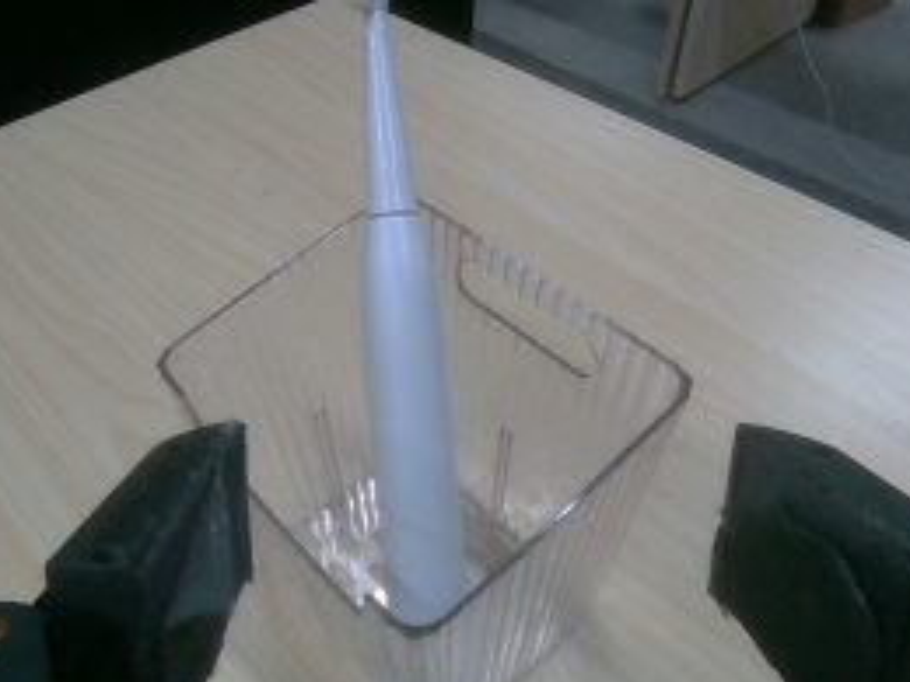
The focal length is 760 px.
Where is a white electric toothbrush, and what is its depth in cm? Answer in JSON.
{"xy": [404, 382], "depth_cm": 21.6}
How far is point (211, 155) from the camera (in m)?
0.456
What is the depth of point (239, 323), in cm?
21.6
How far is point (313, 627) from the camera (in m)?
0.264
